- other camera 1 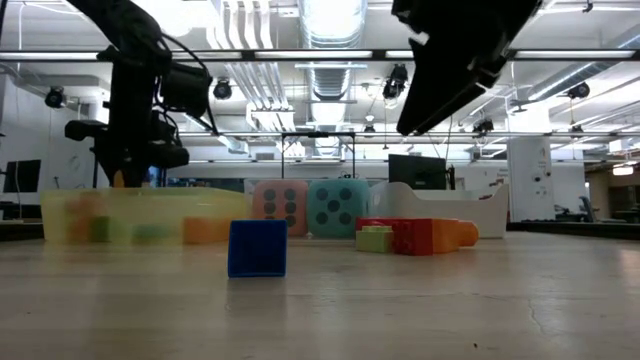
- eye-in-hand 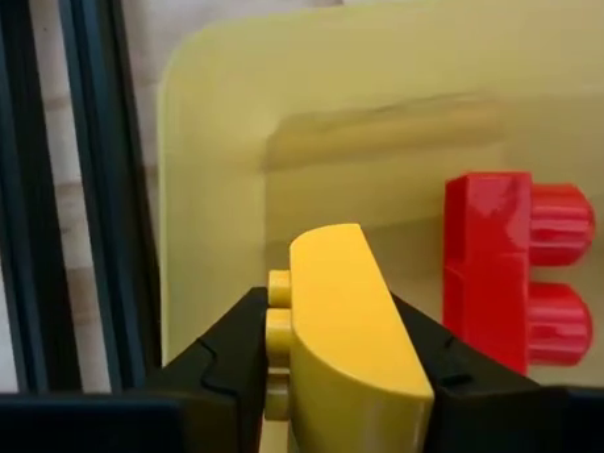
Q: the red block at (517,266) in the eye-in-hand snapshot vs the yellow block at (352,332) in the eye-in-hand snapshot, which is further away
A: The red block.
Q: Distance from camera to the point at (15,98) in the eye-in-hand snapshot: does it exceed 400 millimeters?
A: No.
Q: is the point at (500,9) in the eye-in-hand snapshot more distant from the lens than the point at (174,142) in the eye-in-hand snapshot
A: No.
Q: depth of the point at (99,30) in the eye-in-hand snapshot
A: Around 179 millimeters.
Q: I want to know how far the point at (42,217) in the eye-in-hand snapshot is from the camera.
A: Around 199 millimeters.
